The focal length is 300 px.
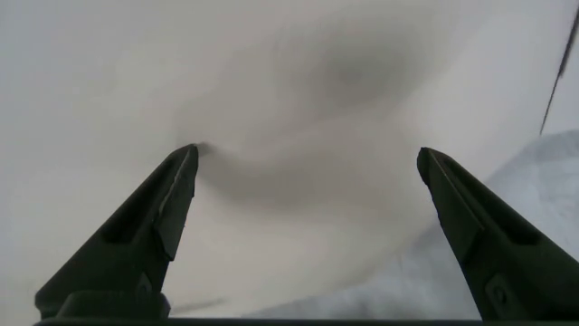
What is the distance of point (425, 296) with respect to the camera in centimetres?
62.6
